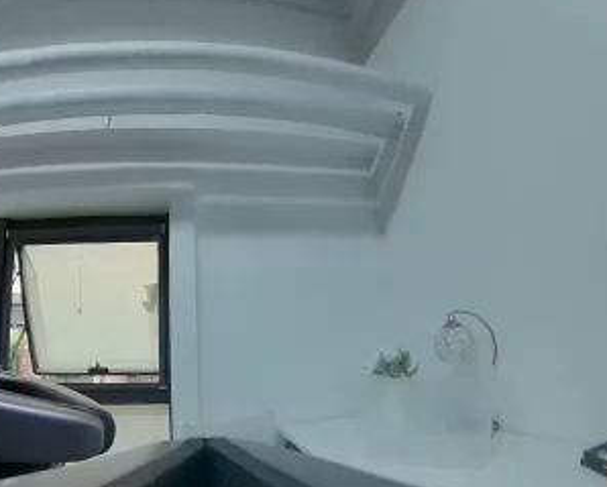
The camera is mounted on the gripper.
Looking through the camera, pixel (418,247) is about 137 centimetres away.
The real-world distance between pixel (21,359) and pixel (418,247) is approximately 212 centimetres.
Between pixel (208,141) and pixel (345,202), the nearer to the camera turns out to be pixel (208,141).
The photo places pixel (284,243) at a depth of 140 centimetres.
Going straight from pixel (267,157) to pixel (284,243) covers 44 centimetres.
